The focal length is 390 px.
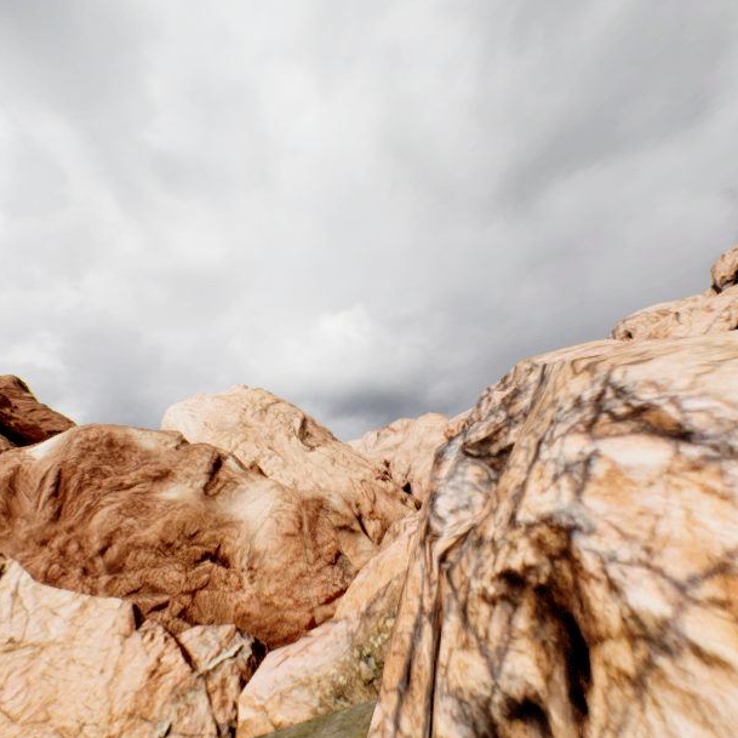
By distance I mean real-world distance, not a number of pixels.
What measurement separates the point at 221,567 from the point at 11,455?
1164cm

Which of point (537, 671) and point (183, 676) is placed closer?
point (537, 671)

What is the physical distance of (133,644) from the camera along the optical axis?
14.7 m

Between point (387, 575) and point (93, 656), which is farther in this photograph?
point (387, 575)

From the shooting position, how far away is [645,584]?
11.9 feet

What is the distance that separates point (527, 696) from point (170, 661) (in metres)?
15.4

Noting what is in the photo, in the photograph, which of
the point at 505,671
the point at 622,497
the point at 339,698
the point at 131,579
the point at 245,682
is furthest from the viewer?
the point at 131,579

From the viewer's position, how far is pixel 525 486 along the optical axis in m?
5.44

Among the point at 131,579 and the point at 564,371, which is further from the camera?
the point at 131,579

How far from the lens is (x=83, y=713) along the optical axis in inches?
495

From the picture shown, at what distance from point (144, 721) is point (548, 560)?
1545 centimetres

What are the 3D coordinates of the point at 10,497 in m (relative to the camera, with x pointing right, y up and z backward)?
(-15.85, -5.72, -17.27)

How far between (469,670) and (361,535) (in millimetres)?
19003

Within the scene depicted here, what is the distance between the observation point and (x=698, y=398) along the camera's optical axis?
4.16m

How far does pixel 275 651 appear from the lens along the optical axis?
1699 cm

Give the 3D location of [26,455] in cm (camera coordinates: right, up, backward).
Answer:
(-1624, -412, -1849)

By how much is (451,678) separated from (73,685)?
15.2 meters

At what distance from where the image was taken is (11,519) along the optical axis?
1698cm

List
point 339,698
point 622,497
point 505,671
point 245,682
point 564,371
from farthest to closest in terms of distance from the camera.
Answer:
point 245,682
point 339,698
point 564,371
point 505,671
point 622,497

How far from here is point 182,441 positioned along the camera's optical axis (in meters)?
21.6

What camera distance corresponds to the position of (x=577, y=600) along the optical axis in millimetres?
4226

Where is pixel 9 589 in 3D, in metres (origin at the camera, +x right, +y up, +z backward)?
(-14.26, -8.78, -15.52)

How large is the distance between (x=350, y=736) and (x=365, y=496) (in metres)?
15.6
